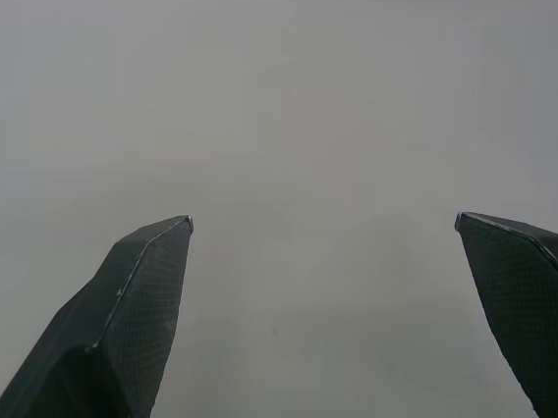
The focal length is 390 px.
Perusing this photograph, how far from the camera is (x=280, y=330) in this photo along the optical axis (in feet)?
0.365

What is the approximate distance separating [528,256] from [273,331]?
0.221 feet

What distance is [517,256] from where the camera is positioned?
0.075 metres

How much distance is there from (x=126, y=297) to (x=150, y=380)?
1.9 cm

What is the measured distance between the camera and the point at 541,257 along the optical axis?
0.068 m

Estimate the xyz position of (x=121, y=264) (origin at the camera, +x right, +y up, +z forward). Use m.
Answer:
(-0.027, -0.010, 0.067)

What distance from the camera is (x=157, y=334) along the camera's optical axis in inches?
2.96

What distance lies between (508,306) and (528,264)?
1.3 centimetres

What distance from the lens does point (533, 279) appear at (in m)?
0.071

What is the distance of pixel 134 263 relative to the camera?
0.068 m

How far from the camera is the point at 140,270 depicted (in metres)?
0.068

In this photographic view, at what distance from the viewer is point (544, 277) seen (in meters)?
0.068

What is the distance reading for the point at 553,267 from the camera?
2.58 inches

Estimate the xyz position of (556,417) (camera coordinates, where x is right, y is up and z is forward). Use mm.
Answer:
(48, -36, 66)

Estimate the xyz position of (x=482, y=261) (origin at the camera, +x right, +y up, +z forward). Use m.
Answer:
(0.047, -0.012, 0.089)
